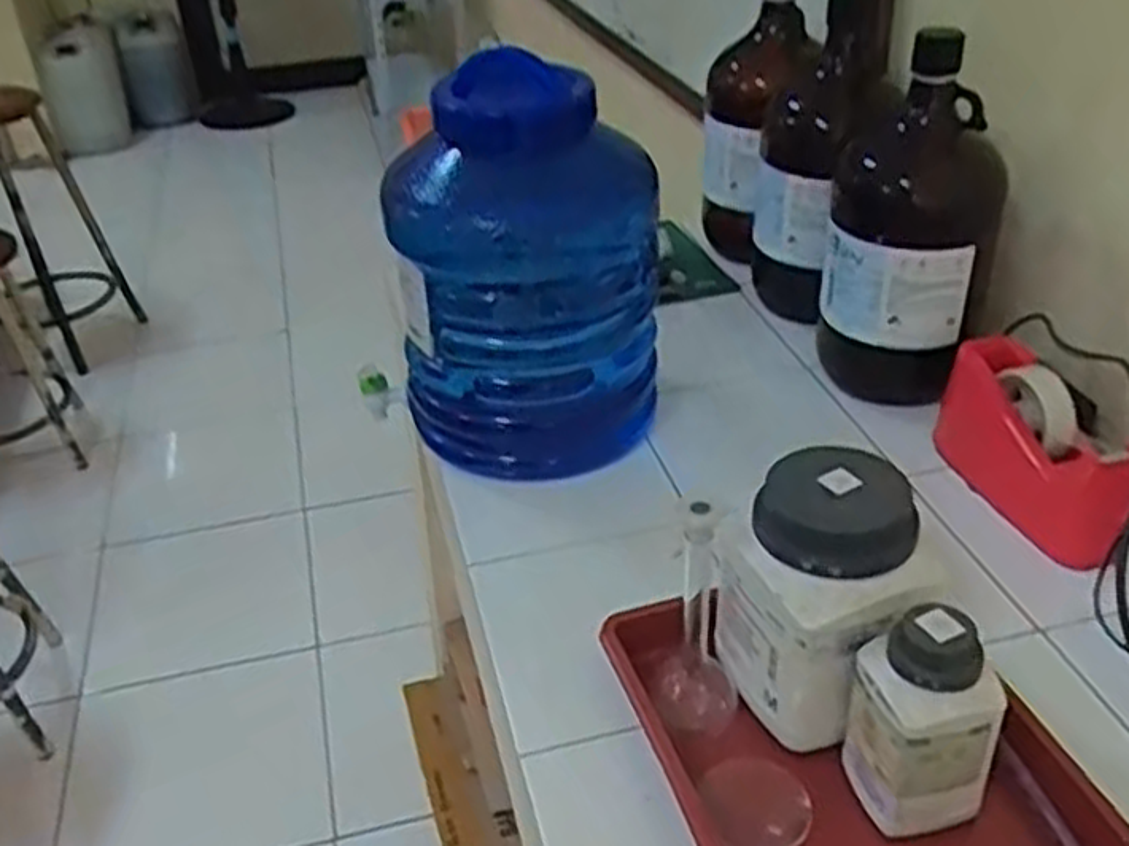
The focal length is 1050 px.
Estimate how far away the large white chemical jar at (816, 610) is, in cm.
70.6
